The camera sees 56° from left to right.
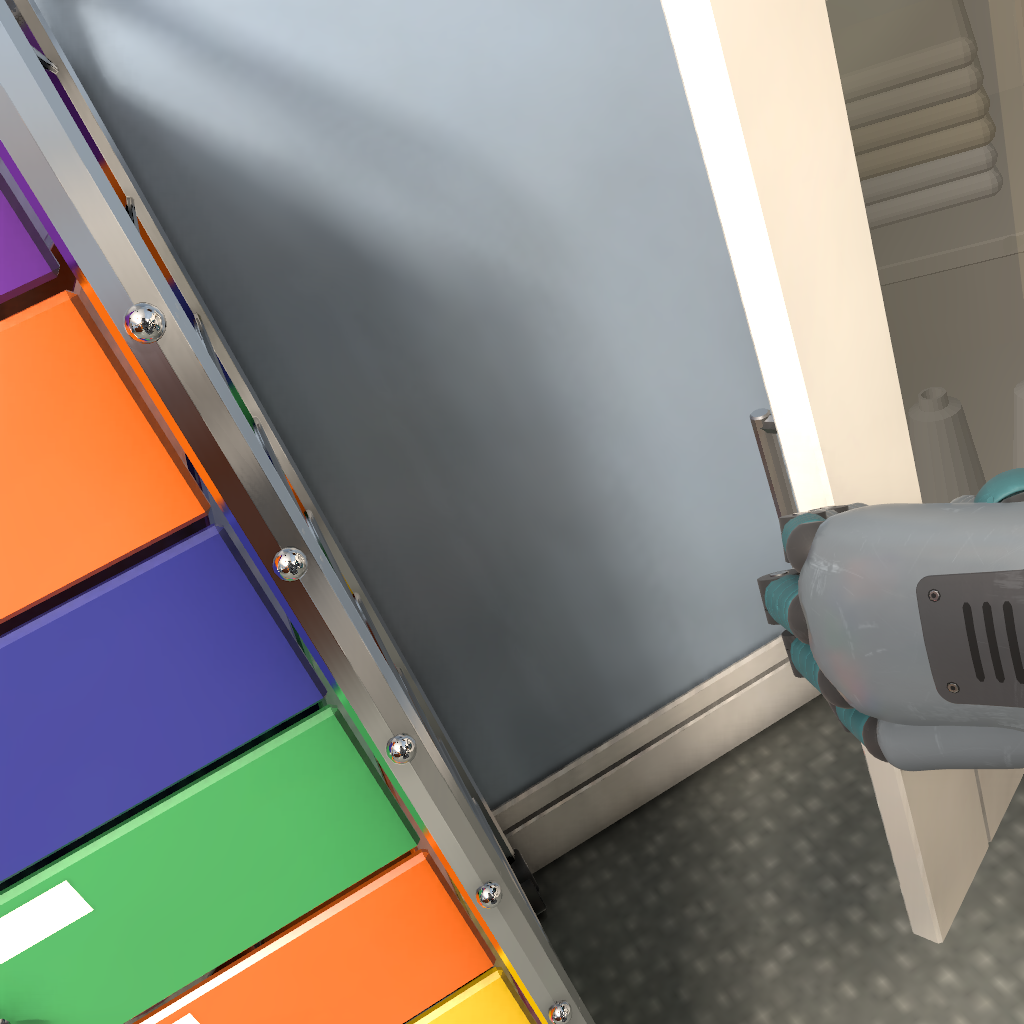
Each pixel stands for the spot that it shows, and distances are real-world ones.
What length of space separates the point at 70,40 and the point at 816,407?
1.623ft

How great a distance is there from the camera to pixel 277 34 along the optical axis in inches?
24.28

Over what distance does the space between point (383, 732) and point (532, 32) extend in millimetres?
543

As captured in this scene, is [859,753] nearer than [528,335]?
No

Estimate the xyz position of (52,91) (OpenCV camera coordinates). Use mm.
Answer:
(-107, -98, 225)

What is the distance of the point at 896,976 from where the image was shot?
73.7 centimetres

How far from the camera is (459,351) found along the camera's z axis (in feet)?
2.416

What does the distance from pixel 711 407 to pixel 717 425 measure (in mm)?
19

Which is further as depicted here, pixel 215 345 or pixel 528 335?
pixel 528 335

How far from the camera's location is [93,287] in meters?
0.239

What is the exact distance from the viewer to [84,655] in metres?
0.291

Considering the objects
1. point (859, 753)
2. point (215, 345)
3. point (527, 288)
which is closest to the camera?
point (215, 345)

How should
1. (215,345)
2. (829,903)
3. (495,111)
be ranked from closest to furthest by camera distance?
(215,345)
(495,111)
(829,903)

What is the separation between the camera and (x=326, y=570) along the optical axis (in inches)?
11.48

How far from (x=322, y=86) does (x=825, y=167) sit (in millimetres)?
393

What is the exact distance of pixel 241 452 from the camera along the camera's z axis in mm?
266

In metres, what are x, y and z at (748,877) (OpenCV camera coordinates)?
(0.209, 0.323, 0.853)

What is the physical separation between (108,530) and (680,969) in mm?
696

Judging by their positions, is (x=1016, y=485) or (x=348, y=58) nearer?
(x=1016, y=485)

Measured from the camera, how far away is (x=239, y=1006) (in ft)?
1.182

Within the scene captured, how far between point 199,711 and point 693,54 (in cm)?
26.9

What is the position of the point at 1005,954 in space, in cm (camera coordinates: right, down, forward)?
(36.8, 33.0, 72.1)

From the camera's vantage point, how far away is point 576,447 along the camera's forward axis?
80.3 centimetres
